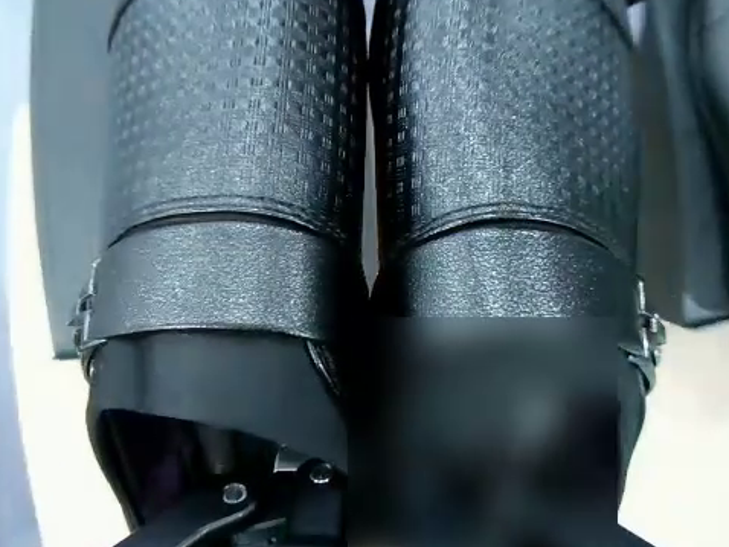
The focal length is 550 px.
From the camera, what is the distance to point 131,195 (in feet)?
0.364

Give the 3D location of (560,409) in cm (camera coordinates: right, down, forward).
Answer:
(3.4, 2.4, 9.1)

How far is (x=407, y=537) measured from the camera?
85mm

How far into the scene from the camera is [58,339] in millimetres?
306

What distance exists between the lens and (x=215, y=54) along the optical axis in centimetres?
11.3

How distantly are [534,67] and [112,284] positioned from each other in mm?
100

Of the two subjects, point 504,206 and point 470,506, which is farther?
point 504,206

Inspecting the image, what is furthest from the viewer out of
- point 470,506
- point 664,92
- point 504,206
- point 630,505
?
point 630,505

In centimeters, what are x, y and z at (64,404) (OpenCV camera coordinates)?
(-22.8, 10.1, 37.1)

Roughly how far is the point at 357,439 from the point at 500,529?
0.102ft

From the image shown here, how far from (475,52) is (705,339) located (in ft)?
1.252

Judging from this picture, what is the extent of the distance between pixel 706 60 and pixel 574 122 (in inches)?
10.57

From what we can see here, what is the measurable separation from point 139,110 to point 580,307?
0.104 m

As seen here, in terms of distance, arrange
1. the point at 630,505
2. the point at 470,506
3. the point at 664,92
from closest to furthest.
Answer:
the point at 470,506, the point at 664,92, the point at 630,505

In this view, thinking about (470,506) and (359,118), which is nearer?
(470,506)

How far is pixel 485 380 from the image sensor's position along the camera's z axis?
0.093 meters

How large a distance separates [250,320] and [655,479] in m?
0.397

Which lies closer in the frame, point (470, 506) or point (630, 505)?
point (470, 506)

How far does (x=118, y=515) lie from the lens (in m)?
0.362

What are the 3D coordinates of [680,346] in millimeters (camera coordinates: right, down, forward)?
(247, 59, 382)

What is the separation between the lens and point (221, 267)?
101 mm

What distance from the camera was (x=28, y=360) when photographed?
37.5 cm

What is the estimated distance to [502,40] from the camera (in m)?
0.111
